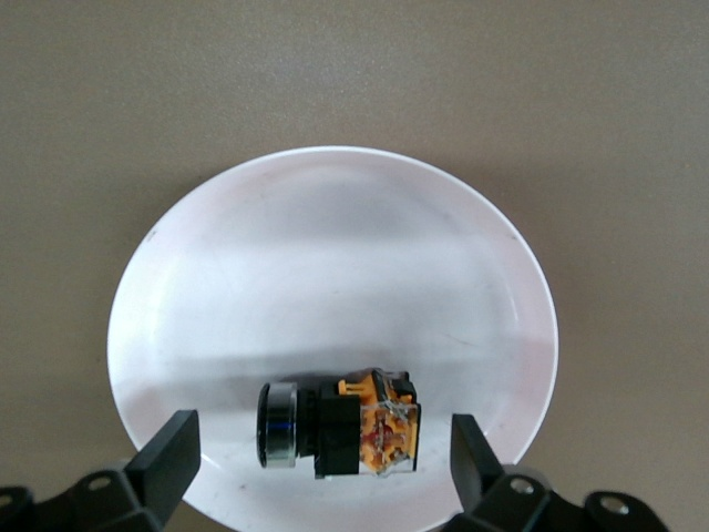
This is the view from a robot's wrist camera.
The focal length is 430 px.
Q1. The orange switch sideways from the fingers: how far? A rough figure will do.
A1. I'd say 3mm to the right.

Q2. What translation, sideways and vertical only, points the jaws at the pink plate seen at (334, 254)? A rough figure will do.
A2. Adjust 1mm to the right and 63mm up.

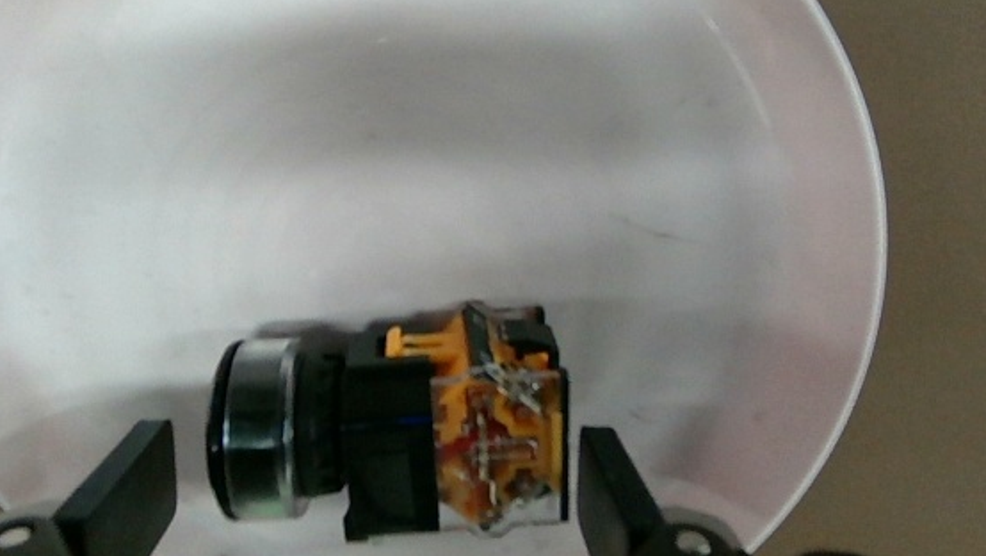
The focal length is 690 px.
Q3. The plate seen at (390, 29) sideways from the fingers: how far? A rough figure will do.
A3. I'd say 3mm to the right.

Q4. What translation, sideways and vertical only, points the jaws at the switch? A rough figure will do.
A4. Adjust 5mm to the right and 20mm up.

